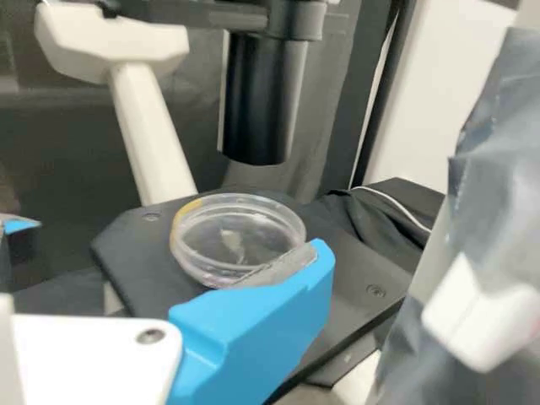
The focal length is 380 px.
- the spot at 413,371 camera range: 14.5 cm.
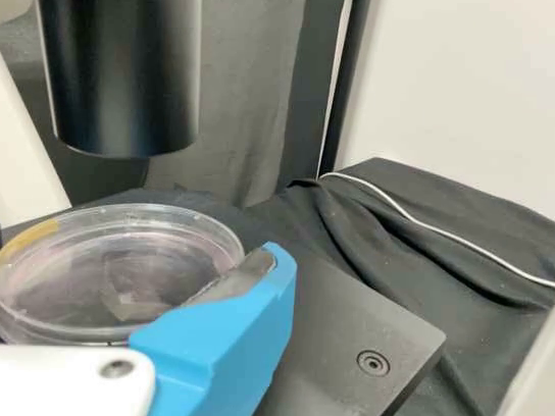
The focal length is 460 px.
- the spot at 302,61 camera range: 79.3 cm.
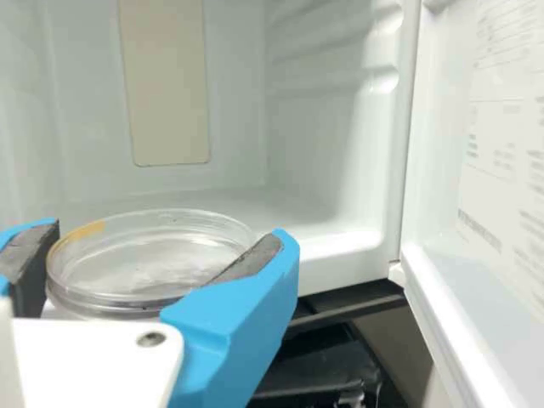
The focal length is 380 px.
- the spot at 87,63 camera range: 42.9 cm.
